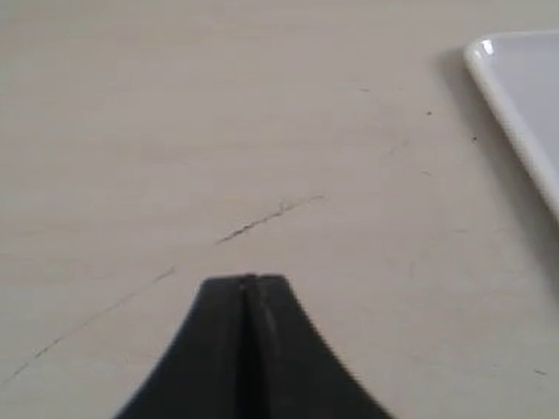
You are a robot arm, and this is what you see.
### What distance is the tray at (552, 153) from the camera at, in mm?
That's 428 millimetres.

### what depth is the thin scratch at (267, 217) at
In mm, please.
The depth is 391 millimetres.

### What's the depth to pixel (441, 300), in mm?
349 millimetres, roughly.

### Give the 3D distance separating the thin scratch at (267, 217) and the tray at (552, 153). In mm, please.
Roughly 168 millimetres.

